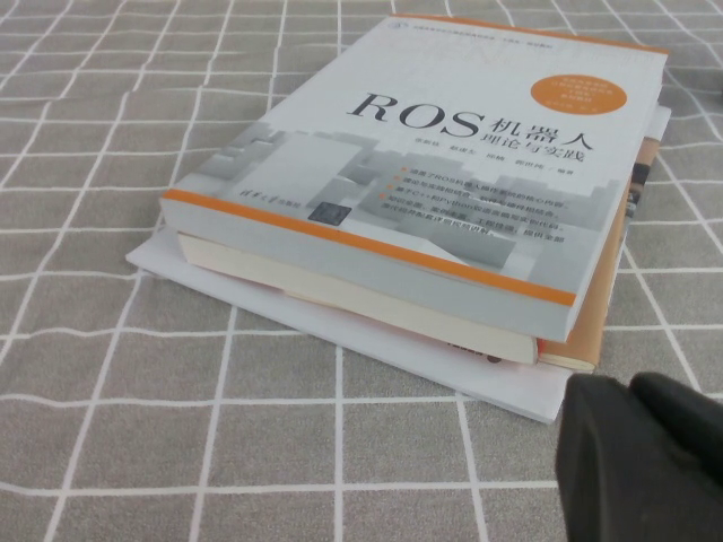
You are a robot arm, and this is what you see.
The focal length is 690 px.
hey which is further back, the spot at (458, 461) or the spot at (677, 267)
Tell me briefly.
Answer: Looks like the spot at (677, 267).
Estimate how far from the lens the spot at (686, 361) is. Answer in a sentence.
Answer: The depth is 27.9 centimeters.
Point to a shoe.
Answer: I can't tell, because I don't see any shoe.
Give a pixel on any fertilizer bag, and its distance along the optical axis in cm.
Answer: I don't see the fertilizer bag anywhere in the frame.
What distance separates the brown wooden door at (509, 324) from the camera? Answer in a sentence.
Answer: This image doesn't seem to have a brown wooden door in it.
